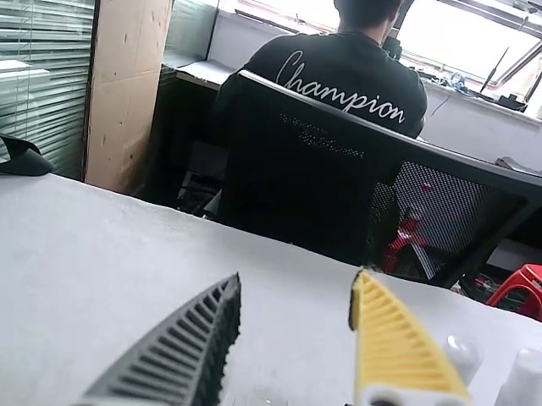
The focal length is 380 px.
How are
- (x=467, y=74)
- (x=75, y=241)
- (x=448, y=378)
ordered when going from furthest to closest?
(x=467, y=74), (x=75, y=241), (x=448, y=378)

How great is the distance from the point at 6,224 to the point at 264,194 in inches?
13.09

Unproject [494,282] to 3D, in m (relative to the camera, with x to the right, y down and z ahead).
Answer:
(1.234, 0.437, 2.126)

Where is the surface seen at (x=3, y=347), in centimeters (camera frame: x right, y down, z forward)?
(-19.1, 10.2, 27.0)

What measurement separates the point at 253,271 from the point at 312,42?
1.904ft

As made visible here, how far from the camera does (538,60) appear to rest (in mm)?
2254

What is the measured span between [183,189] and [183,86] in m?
0.594

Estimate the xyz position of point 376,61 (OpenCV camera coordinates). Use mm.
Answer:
(219, -300, 808)

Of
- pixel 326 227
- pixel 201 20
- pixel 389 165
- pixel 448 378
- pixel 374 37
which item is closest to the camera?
pixel 448 378

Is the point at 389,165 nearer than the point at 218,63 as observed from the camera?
Yes

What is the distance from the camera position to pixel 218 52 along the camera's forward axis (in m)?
2.059

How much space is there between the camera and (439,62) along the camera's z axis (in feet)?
7.776

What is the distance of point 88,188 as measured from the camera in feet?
1.615

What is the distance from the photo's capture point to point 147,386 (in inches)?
3.13

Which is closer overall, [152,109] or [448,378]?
[448,378]

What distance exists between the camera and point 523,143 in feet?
7.169

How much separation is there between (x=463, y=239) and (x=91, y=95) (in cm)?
88.4

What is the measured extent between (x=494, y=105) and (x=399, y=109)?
1685mm

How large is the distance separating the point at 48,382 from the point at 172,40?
1434 millimetres

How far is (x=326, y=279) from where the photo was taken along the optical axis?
46.6 cm

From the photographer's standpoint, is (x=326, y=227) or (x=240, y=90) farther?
(x=326, y=227)

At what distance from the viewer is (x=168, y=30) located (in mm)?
1382

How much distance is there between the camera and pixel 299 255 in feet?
1.635
